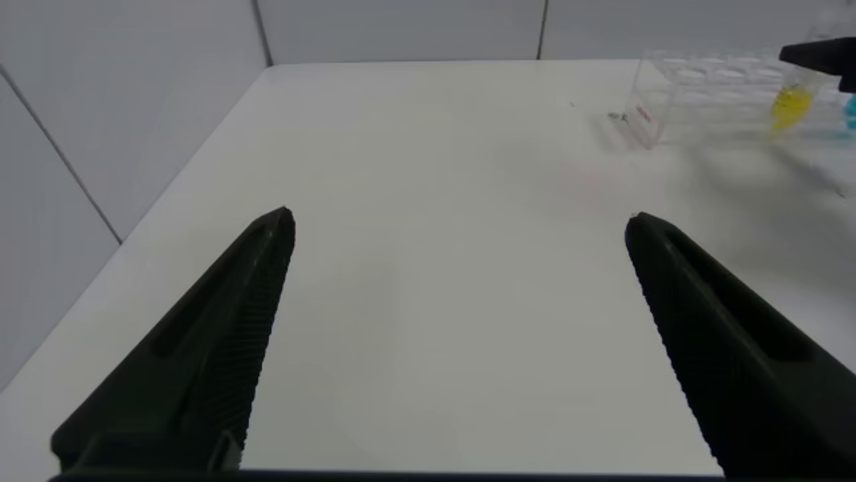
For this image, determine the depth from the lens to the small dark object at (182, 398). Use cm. The range from the camera to the small dark object at (182, 398) is 6.5 cm.
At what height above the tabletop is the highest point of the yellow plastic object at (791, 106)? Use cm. The top of the yellow plastic object at (791, 106) is 5.1 cm above the tabletop.
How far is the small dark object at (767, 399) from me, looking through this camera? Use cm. The scene depth at the small dark object at (767, 399) is 6.8 cm.
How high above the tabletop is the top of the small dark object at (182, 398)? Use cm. Measured up from the tabletop, the highest point of the small dark object at (182, 398) is at 17.8 cm.
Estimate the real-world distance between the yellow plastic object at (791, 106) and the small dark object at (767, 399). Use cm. Measured point to point, the yellow plastic object at (791, 106) and the small dark object at (767, 399) are 48.9 cm apart.
